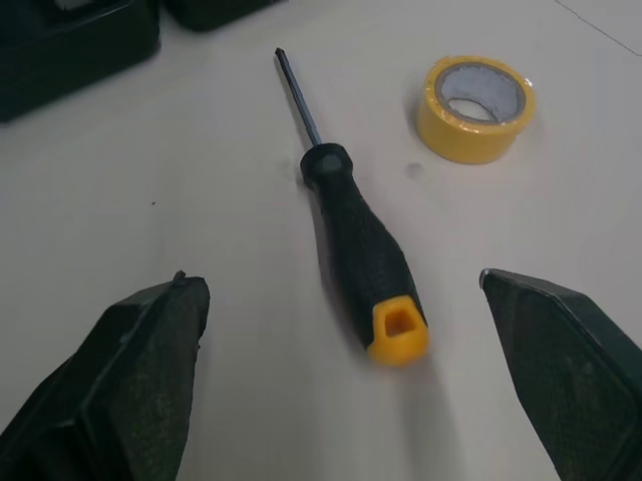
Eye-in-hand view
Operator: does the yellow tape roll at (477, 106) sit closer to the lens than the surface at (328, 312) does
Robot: No
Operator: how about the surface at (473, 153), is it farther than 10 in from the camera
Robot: No
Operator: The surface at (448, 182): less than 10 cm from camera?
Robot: No
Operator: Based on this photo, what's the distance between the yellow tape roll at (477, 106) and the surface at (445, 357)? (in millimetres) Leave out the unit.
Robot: 113
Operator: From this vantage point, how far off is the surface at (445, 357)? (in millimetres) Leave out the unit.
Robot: 130
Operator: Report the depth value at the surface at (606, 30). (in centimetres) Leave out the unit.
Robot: 21.2
